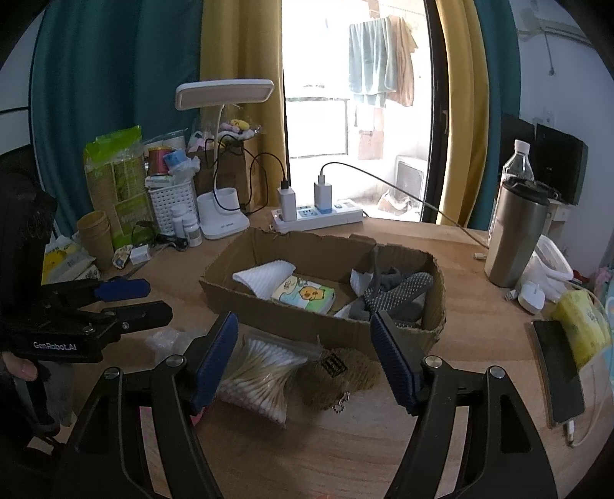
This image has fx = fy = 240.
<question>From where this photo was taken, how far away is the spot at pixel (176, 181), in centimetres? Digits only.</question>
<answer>43.0</answer>
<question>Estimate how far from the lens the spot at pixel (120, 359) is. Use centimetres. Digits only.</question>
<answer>21.4</answer>
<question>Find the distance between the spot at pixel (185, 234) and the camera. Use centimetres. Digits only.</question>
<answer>42.6</answer>
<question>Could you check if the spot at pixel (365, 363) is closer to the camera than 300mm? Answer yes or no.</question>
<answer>yes</answer>
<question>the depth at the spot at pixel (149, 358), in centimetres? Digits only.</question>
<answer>22.4</answer>
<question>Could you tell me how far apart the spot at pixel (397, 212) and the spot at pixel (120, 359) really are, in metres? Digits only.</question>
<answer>2.231</answer>
